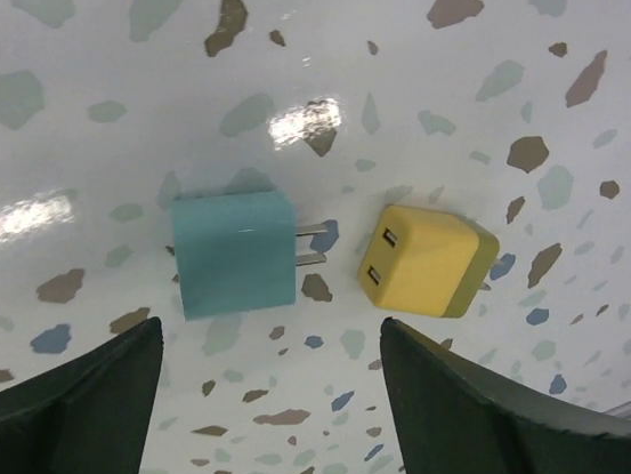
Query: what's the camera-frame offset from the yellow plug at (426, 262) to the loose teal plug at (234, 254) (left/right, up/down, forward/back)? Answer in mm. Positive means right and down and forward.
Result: (-74, -2, -24)
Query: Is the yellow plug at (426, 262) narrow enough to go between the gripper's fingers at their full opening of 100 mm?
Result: Yes.
